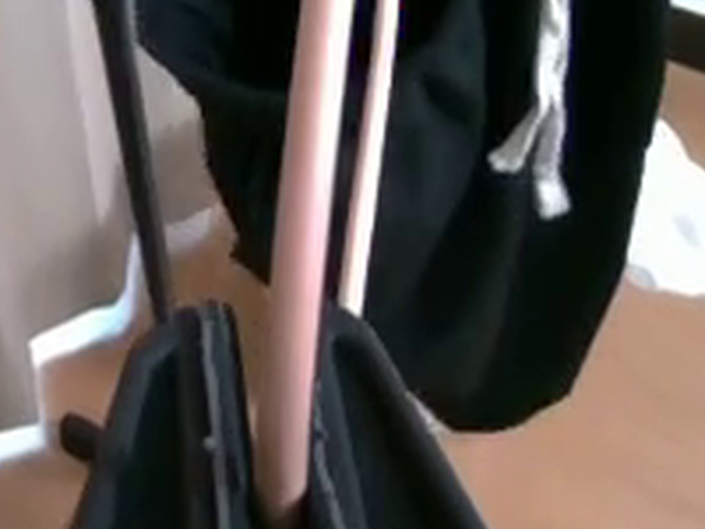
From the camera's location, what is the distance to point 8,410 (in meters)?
1.316

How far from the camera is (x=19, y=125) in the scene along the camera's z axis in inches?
45.84

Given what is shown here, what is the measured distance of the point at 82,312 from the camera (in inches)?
56.74

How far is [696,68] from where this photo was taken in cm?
180.5

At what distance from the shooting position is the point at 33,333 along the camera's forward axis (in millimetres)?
1391

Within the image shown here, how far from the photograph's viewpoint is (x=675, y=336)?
150.1 cm

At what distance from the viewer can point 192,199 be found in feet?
5.042

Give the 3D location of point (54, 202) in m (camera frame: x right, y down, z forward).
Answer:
(-0.336, -0.071, 1.273)

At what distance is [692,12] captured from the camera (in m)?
1.753

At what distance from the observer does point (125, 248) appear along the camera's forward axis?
1.439 m
